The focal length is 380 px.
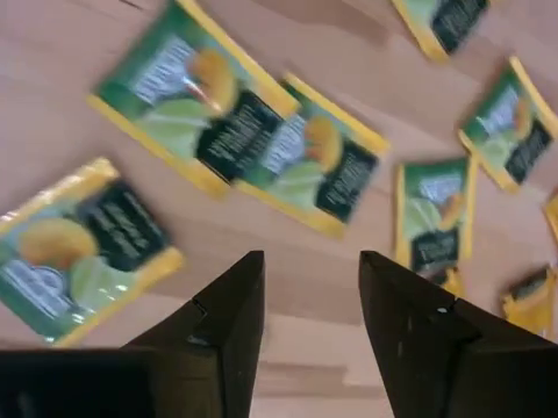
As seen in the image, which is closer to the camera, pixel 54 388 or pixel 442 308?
pixel 54 388

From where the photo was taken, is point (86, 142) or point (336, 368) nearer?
point (86, 142)

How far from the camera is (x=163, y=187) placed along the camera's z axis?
7.29 inches

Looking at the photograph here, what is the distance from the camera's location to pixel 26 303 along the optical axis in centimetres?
17.2

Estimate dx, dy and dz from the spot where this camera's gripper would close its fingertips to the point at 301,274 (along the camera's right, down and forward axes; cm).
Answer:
(0.2, 2.1, 11.7)

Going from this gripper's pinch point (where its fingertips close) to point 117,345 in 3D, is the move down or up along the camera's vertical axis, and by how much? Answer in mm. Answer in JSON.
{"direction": "down", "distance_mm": 52}

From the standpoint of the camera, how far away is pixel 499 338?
6.0 centimetres

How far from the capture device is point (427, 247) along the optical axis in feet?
0.83

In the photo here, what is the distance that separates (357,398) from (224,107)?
219 mm

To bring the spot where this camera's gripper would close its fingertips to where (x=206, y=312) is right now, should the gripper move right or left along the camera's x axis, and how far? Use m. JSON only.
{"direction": "left", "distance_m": 0.025}

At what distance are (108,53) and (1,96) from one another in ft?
0.15

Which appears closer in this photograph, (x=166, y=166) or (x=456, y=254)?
(x=166, y=166)

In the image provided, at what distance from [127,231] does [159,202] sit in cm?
2.0

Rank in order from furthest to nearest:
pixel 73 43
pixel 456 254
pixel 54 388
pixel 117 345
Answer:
pixel 456 254 > pixel 117 345 > pixel 73 43 > pixel 54 388

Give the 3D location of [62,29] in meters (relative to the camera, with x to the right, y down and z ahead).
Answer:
(-0.089, -0.074, 0.155)

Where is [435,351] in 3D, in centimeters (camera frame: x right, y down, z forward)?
(2.7, 2.5, 6.5)

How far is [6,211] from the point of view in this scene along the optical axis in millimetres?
163

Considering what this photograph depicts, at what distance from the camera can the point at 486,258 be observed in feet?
0.93

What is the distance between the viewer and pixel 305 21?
191 mm

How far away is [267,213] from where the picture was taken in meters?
0.21

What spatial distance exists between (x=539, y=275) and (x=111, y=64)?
0.35 m

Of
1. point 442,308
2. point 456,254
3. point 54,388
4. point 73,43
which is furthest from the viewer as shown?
point 456,254

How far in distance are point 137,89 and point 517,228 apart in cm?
28.5

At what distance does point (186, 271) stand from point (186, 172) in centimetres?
5.2

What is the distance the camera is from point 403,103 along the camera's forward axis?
0.22 meters

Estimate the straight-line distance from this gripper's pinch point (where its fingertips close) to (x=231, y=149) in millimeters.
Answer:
99

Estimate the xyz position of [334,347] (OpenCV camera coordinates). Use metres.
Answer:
(0.036, 0.091, 0.249)
